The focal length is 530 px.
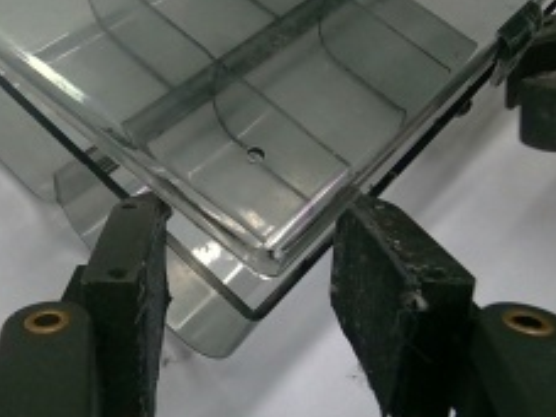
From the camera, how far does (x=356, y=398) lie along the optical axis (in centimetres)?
14.6

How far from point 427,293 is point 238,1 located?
16.1 centimetres

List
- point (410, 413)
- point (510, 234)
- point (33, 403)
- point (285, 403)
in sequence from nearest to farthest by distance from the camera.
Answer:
point (33, 403)
point (410, 413)
point (285, 403)
point (510, 234)

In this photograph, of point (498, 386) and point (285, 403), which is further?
point (285, 403)

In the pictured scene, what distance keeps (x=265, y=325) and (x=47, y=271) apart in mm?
62

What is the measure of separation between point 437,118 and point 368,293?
0.236 ft

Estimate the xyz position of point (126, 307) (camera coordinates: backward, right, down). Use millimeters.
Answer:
(-69, -20, 13)

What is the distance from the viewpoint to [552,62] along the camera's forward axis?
159 millimetres

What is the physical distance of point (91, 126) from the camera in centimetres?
9.5

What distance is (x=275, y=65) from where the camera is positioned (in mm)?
190

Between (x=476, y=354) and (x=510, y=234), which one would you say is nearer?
(x=476, y=354)

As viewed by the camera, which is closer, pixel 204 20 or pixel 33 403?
pixel 33 403

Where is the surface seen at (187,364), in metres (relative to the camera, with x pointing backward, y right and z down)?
(-0.136, -0.024, 0.041)

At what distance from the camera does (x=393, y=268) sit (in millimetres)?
77

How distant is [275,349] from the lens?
0.481 feet

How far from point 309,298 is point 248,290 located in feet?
0.225

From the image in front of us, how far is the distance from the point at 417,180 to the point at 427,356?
0.127 m

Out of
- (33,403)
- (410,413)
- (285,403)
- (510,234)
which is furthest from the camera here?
(510,234)

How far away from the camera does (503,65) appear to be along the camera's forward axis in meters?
0.154

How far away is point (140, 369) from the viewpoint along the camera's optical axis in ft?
0.235

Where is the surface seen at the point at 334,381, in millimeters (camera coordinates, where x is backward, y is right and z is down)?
(-147, 15, 47)

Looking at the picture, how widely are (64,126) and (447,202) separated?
0.136m

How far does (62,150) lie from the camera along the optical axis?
3.97 inches
